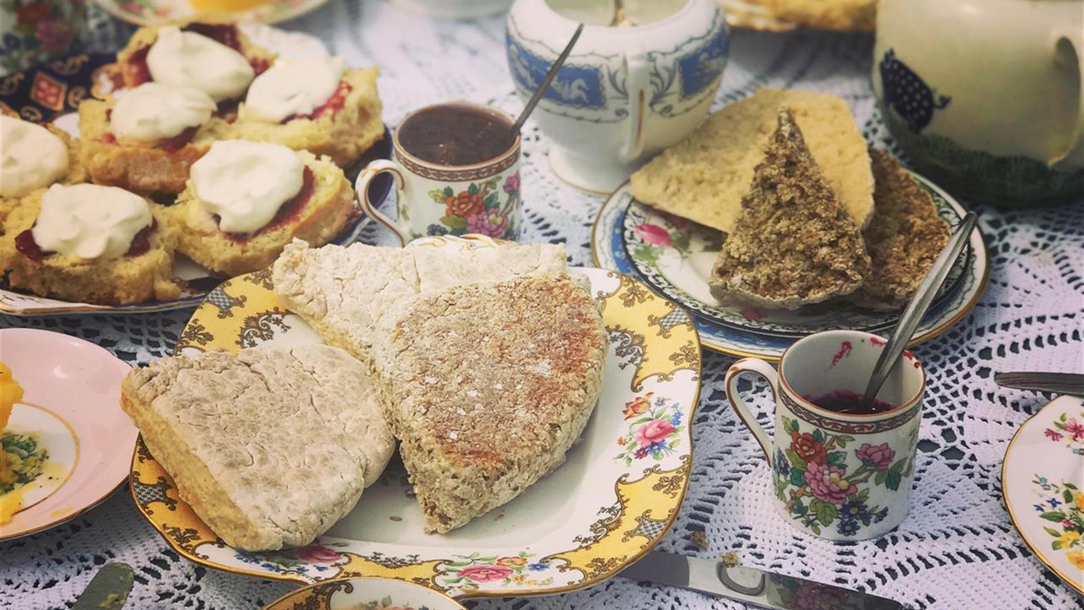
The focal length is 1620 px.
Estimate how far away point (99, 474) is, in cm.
64.6
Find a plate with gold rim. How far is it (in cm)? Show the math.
Location: (516, 532)
Opposite edges: (135, 493), (690, 449)
Size in pixels = sqrt((690 - 135)**2 + (493 - 449)**2) = 557 px
Real size ~ 21.6 cm
Depth = focal length * real size / size in pixels = 1620 * 21.6 / 557 = 62.8 cm
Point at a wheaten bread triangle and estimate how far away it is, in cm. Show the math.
Location: (263, 436)
Opposite edges: (121, 404), (385, 465)
Size in pixels = sqrt((385 - 121)**2 + (465 - 404)**2) = 271 px
Real size ~ 10.4 cm
Depth = focal length * real size / size in pixels = 1620 * 10.4 / 271 = 62.2 cm
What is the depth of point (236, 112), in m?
0.853
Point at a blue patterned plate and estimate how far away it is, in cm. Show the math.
Location: (757, 327)
Opposite edges: (594, 255), (971, 304)
Size in pixels = sqrt((971 - 594)**2 + (304 - 255)**2) = 380 px
Real size ~ 17.7 cm
Depth = focal length * real size / size in pixels = 1620 * 17.7 / 380 = 75.5 cm
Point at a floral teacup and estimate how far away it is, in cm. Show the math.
Location: (835, 443)
Opposite edges: (813, 334), (861, 539)
Size in pixels = sqrt((861 - 813)**2 + (539 - 334)**2) = 211 px
Real size ~ 8.1 cm
Depth = focal length * real size / size in pixels = 1620 * 8.1 / 211 = 62.2 cm
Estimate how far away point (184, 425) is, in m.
0.614
